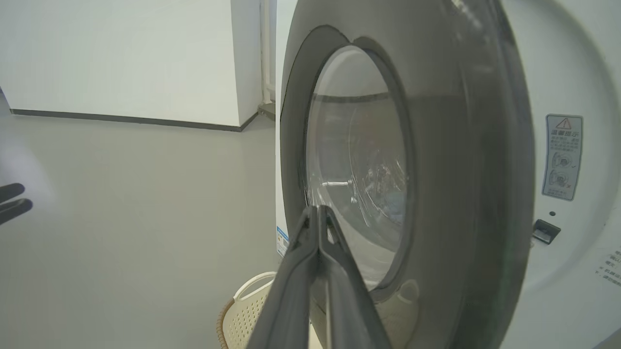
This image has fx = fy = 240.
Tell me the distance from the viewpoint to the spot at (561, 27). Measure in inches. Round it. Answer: 7 in
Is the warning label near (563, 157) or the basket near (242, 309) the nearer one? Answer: the warning label
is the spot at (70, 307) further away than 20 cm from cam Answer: yes
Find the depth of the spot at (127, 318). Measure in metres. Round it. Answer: 0.53 m
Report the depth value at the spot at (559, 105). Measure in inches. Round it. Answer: 7 in
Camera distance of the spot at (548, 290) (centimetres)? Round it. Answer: 22 cm
